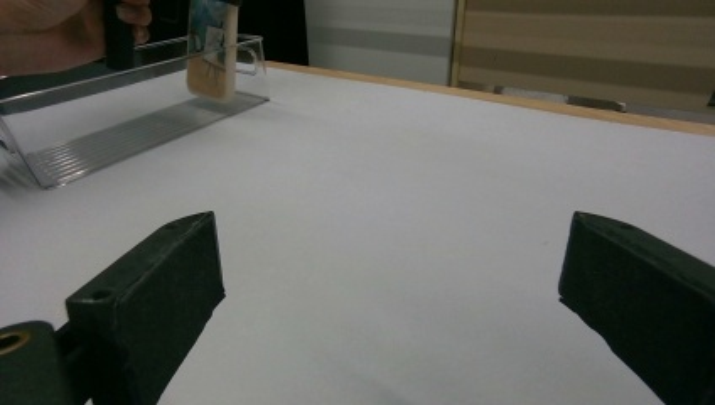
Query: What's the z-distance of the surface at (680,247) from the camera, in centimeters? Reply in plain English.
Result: The camera is separated from the surface at (680,247) by 21 centimeters.
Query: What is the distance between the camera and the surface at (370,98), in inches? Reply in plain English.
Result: The surface at (370,98) sits 18 inches from the camera.
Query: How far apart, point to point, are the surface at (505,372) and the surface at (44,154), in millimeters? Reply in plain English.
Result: The estimated distance from the surface at (44,154) to the surface at (505,372) is 366 millimeters.
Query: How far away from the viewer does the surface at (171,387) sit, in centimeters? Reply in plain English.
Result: The camera is separated from the surface at (171,387) by 16 centimeters.
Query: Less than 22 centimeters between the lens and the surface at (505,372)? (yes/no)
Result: yes
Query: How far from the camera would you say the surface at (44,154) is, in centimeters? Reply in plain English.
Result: From the lens, the surface at (44,154) is about 30 centimeters away.
